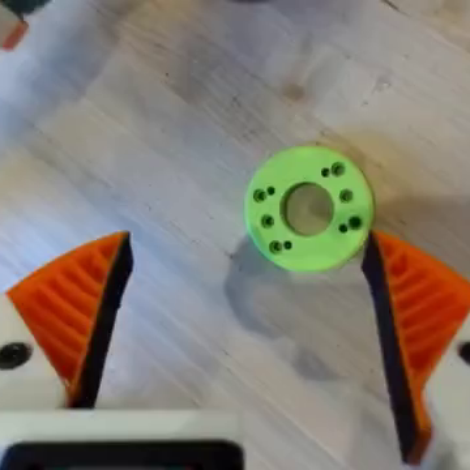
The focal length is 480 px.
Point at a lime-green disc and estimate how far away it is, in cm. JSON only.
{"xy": [311, 210], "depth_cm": 34.4}
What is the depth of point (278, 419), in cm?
36.4
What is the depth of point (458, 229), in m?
0.325
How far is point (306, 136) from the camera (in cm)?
34.9
